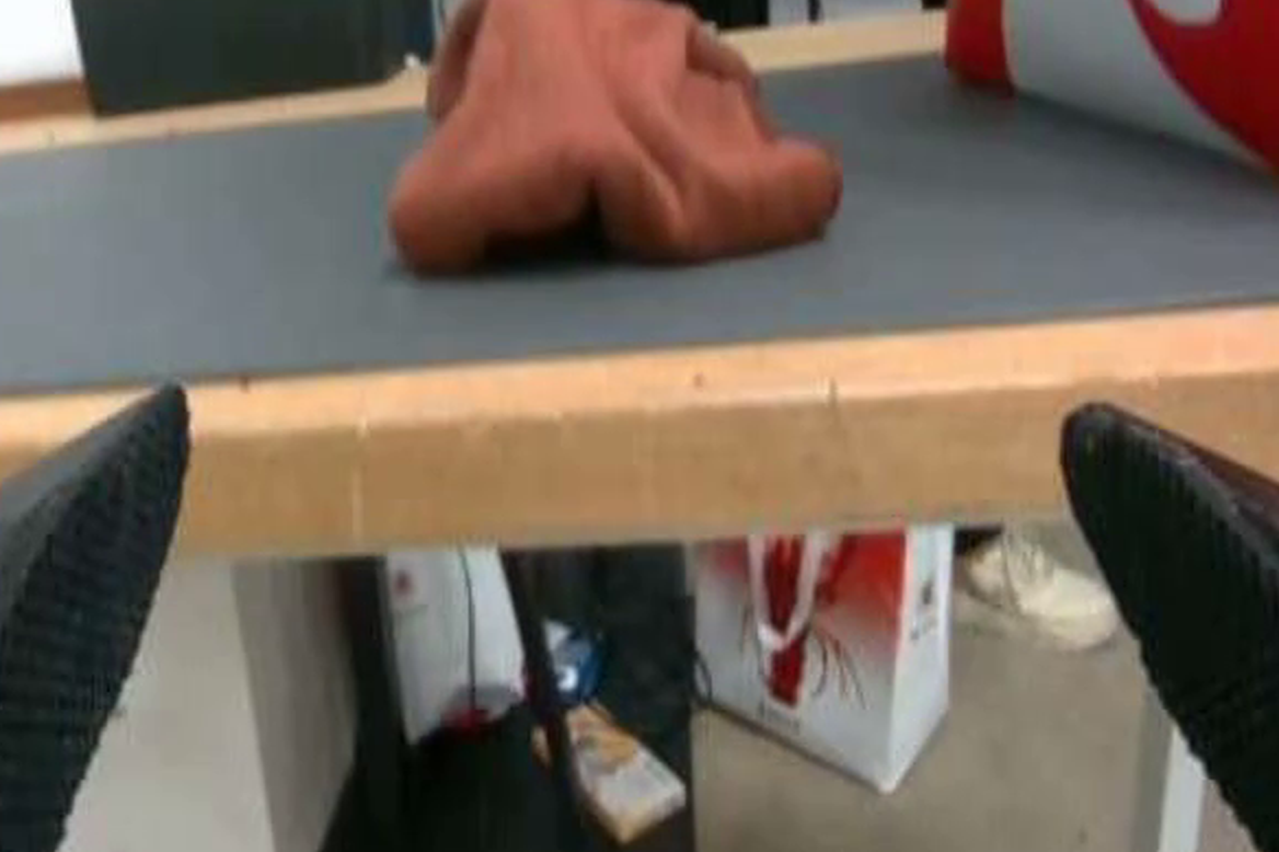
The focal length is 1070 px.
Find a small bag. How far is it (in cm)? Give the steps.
Position in the image: (824, 640)
Opposite edges: (697, 668), (951, 658)
Size in pixels = sqrt((951 - 697)**2 + (668 - 658)**2) = 254 px
Physical size ~ 33.8 cm
Distance = focal length * physical size / size in pixels = 1070 * 33.8 / 254 = 142.4 cm
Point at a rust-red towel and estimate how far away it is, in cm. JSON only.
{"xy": [605, 125], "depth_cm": 30.1}
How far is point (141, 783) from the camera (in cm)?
114.6
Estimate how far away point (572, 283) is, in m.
0.30
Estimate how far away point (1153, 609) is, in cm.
10.6
